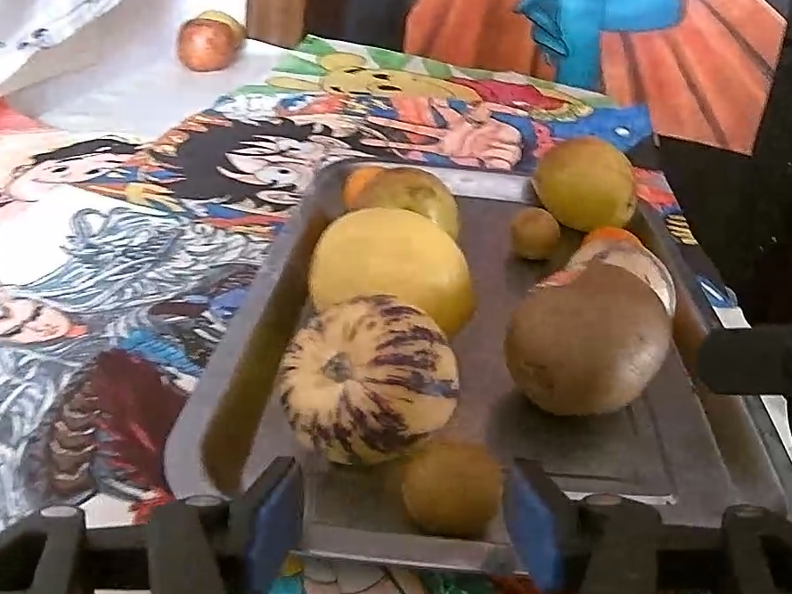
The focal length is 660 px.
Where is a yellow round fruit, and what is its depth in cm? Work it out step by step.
Pixel: (391, 273)
Edges: (313, 249), (472, 281)
Size in pixels = sqrt((472 - 313)**2 + (281 - 249)**2) = 162 px
Actual size ~ 5.9 cm
Distance from the camera = focal length * actual size / size in pixels = 660 * 5.9 / 162 = 24.0 cm
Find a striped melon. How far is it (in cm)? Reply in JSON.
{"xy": [367, 380], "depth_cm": 17.8}
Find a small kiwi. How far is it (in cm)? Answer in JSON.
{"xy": [452, 487], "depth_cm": 17.5}
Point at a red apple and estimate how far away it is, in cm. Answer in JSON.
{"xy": [208, 42], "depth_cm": 62.8}
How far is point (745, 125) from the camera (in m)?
0.949
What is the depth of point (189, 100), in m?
0.553
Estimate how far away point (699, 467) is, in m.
0.213
